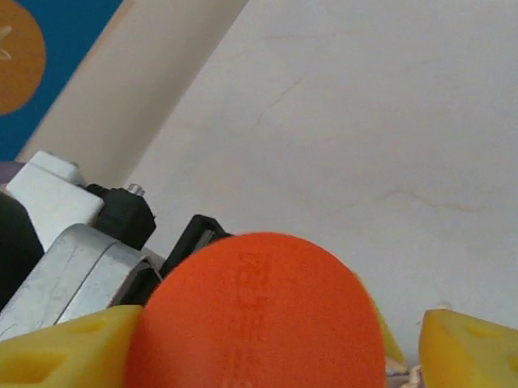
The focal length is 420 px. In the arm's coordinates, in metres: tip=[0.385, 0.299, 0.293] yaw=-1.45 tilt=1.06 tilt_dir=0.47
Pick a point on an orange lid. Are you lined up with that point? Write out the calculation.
Orange lid: at (256, 340)
Spot straight below the gripper: (285, 327)
Error right in the picture ≈ 0.003 m
Error up in the picture ≈ -0.004 m
Picture right, in the arm's axes = (cos(yaw), sin(yaw)) = (cos(-1.45), sin(-1.45)) = (0.121, -0.993)
Picture up, in the arm's axes = (-sin(yaw), cos(yaw)) = (0.993, 0.121)
Move = error right · picture right + error up · picture up = 0.003 · (0.121, -0.993) + (-0.004) · (0.993, 0.121) = (-0.004, -0.003) m
New position = tip + move = (0.385, 0.299) + (-0.004, -0.003) = (0.381, 0.296) m
Length of the move = √((-0.004)² + (-0.003)²) = 0.005 m
Lined up (within 0.02 m)? 0.005 < 0.02, so yes
